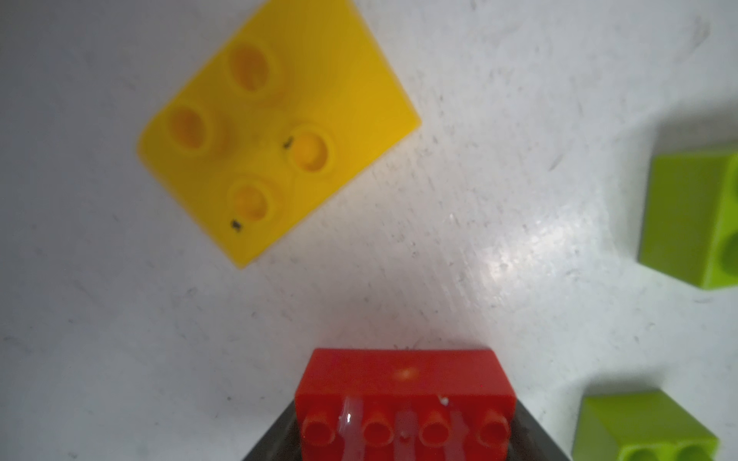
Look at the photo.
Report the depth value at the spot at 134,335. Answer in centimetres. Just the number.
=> 8.6
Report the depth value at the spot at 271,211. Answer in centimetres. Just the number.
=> 6.9
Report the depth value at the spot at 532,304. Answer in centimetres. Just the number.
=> 8.5
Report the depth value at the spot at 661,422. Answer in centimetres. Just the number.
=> 8.6
